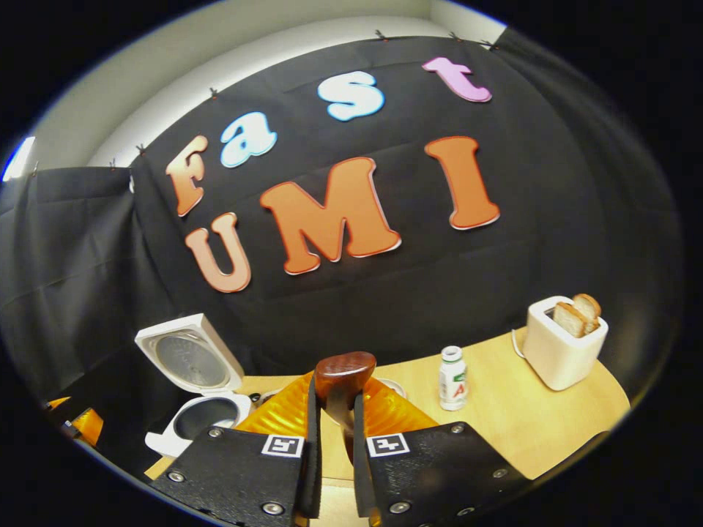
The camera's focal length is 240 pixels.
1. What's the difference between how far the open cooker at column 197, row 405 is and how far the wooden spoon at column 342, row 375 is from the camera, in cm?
30
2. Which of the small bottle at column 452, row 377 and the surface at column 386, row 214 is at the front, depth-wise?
small bottle at column 452, row 377
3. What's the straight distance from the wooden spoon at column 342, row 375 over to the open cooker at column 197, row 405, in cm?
60
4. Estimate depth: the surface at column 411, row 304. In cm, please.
67
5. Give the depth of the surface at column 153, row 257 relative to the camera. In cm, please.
82
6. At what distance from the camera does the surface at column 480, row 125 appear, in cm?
50
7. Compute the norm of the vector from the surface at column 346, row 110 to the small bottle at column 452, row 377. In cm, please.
80
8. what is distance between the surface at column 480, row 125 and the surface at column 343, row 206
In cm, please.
52
